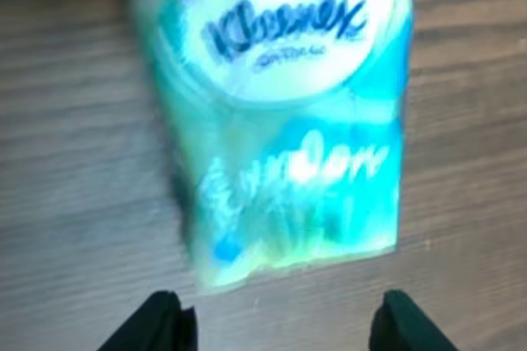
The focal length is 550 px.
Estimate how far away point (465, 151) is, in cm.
16.5
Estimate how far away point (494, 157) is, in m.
0.17
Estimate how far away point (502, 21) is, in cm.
14.5
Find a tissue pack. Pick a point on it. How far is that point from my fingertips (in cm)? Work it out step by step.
Where the fingertips would meet: at (258, 322), depth ≈ 9.5 cm
Tissue pack: at (279, 110), depth ≈ 10.5 cm
Ahead = object depth - fingertip depth = 10.5 - 9.5 = 1.0 cm
Right of the fingertips ≈ 0.4 cm
Down from the fingertips ≈ -3.7 cm
Straight-line distance = √(ahead² + right² + down²) = √(1.0² + 0.4² + (-3.7)²) = 3.9 cm
